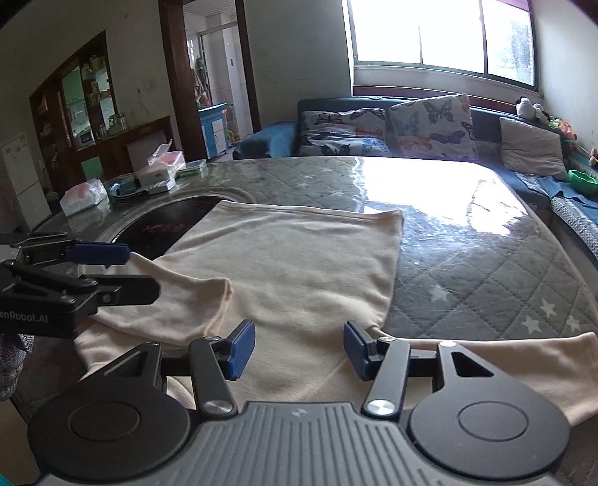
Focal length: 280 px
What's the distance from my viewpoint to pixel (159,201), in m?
roughly 0.518 metres

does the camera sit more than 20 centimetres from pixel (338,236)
yep

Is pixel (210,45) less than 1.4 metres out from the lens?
nope

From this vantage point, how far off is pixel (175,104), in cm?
roughly 216.6 centimetres

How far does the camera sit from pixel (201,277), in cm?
roughly 28.3 centimetres

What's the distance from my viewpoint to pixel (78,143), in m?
roughly 3.371 metres

